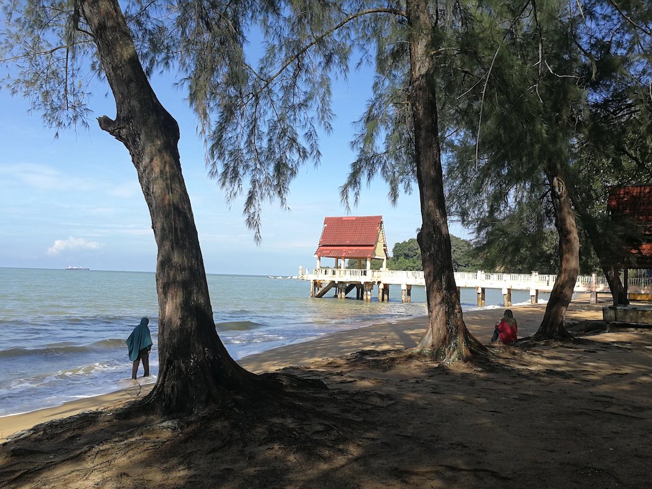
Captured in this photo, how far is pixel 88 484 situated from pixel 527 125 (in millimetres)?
7477

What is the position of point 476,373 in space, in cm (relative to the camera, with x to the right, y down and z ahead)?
(209, 179, 724)

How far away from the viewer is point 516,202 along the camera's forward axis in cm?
1167

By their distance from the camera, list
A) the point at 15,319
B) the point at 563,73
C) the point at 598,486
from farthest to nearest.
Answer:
the point at 15,319 → the point at 563,73 → the point at 598,486

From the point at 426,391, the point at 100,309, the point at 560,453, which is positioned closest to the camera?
the point at 560,453

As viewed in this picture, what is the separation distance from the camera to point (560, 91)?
30.7ft

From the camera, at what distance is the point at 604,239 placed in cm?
1169

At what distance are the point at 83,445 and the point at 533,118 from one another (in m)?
7.33

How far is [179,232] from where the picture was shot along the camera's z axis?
5121 mm

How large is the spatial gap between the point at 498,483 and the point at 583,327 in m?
12.4

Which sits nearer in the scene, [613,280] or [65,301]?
[613,280]

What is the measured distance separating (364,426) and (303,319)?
22461 mm

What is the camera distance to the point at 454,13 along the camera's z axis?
352 inches

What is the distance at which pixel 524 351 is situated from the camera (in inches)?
360

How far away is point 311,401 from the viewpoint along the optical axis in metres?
5.26

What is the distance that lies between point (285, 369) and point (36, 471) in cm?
440

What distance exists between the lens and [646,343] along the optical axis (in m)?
11.1

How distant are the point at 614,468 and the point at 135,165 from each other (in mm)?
4926

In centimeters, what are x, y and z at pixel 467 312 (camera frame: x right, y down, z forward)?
(717, 346, 2655)

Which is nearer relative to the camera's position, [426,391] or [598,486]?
[598,486]

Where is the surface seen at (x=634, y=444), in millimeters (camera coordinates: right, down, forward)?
(2444, 1580, 4146)

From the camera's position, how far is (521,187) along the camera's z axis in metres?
11.0

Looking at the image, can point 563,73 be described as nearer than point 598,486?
No
